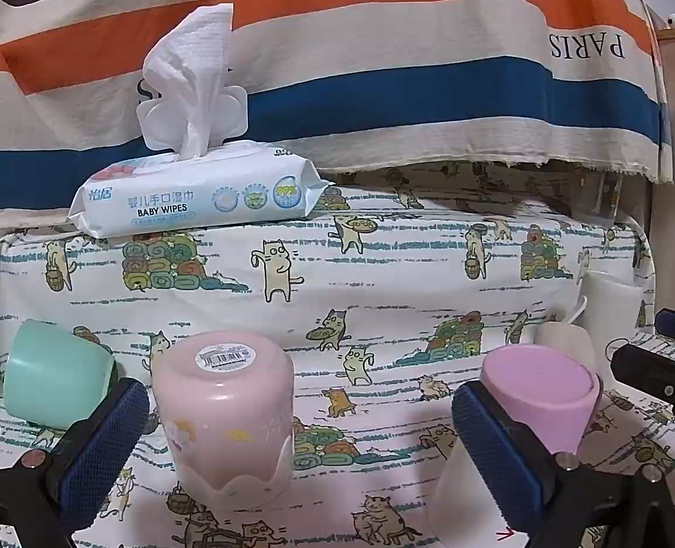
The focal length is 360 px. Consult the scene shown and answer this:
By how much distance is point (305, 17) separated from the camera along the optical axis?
298 millimetres

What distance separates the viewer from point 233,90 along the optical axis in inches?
11.35

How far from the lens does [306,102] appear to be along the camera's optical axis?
13.39 inches

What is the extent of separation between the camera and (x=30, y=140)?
0.234 meters

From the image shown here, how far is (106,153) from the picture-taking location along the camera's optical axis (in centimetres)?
30.5

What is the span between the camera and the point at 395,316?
34.1cm

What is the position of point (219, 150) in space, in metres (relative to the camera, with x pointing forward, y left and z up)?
(0.304, 0.105, 0.114)

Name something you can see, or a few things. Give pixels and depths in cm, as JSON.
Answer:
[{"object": "striped cloth", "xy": [300, 32], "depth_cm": 30.5}, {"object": "pale pink cup", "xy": [225, 417], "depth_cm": 16.4}, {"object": "baby wipes pack", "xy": [194, 196], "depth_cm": 26.0}, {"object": "mint cup", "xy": [56, 381], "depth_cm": 21.1}, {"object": "pink-based white mug", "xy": [535, 390], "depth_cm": 13.6}]

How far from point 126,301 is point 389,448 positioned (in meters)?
0.251

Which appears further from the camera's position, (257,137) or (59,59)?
(257,137)

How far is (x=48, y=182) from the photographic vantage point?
0.264 metres

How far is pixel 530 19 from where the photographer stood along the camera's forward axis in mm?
283

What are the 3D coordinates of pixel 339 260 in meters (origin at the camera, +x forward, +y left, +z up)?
(0.307, -0.002, 0.012)

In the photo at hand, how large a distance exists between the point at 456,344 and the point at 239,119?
331mm

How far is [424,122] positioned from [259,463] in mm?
351

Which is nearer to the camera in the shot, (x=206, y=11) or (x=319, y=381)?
(x=206, y=11)

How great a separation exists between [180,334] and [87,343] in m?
0.087
